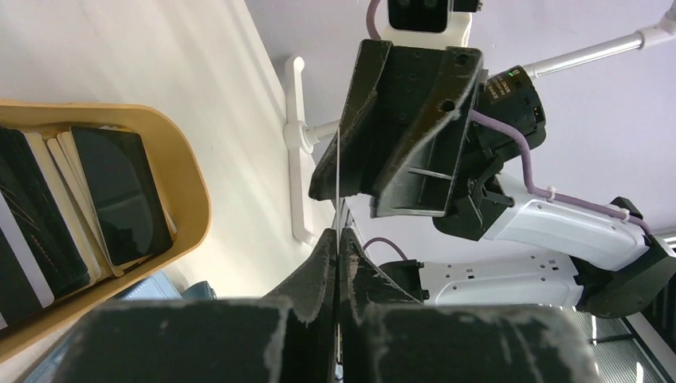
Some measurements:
Input: What's the distance from my viewpoint to pixel (257, 82) (centimeters)?
Output: Approximately 50.3 centimetres.
Input: Distance from pixel (641, 75) to pixel (80, 309) (centimeters)?
Output: It comes to 79.6 centimetres.
Input: How far back from the lens is pixel (217, 160) (centimeters)?
Output: Looks like 36.1 centimetres.
Input: Which one is deeper in the image, pixel (389, 69) or pixel (80, 309)?
Output: Pixel (389, 69) is further away.
Input: Tell me the distance from the viewpoint to pixel (641, 75). (in centimeters)
Output: Estimated at 57.9 centimetres.
Input: In this picture, how far from the camera is pixel (60, 299) (centimeters)?
Output: Maybe 16.8 centimetres.
